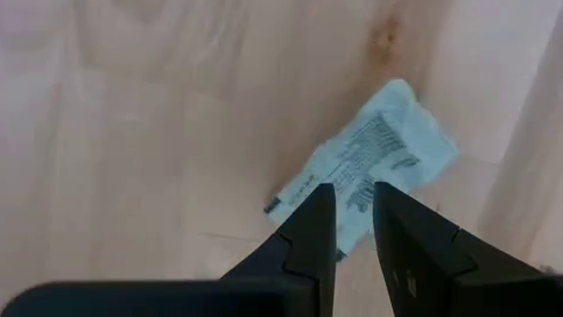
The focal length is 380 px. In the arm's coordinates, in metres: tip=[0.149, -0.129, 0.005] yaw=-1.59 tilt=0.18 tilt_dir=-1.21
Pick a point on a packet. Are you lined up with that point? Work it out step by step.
Packet: at (366, 163)
Spot straight below the gripper: (338, 171)
Offset right in the image: about 0.010 m
Offset up in the image: about 0.002 m
Image right, in the arm's axes = (cos(yaw), sin(yaw)) = (cos(-1.59), sin(-1.59)) = (-0.019, -1.000)
Image up, in the arm's axes = (-sin(yaw), cos(yaw)) = (1.000, -0.019)
Move = offset right * image right + offset up * image up = 0.010 * (-0.019, -1.000) + 0.002 * (1.000, -0.019) = (0.002, -0.010) m
Target = tip + move = (0.149, -0.129) + (0.002, -0.010) = (0.151, -0.139) m
Distance to move = sqrt(0.002^2 + (-0.010)^2) = 0.010 m
Lined up (within 0.02 m)? 0.010 < 0.02, so yes
